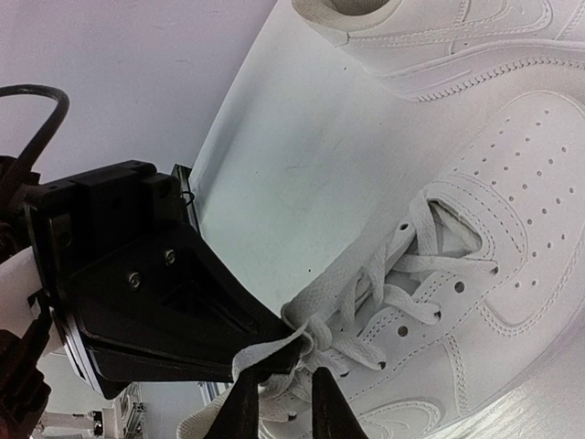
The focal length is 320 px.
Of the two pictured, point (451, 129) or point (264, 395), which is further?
point (451, 129)

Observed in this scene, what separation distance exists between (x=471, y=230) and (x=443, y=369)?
5.4 centimetres

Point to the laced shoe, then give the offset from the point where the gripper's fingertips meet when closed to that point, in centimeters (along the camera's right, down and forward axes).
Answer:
(512, 275), offset (7.7, -3.2, -0.4)

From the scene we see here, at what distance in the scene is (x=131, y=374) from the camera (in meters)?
0.11

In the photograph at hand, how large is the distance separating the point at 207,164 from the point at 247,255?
285mm

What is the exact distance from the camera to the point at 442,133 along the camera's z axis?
19.3 cm

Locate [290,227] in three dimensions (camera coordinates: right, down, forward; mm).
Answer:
(4, 7, 317)

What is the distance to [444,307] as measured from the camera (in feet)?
0.33

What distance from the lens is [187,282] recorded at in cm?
13.6

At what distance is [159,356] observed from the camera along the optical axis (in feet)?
0.33

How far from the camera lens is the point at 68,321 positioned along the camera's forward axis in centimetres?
10.1

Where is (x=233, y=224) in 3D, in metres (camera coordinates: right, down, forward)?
(-0.072, 0.006, 0.432)

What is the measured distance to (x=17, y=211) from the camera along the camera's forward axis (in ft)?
0.41

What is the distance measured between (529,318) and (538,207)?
4.2 cm

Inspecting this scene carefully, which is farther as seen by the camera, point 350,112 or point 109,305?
point 350,112

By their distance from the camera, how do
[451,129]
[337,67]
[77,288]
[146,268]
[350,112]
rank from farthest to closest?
[337,67] > [350,112] > [451,129] > [146,268] > [77,288]

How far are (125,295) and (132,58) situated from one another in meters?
0.59

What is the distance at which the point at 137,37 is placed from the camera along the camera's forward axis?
48.9 centimetres
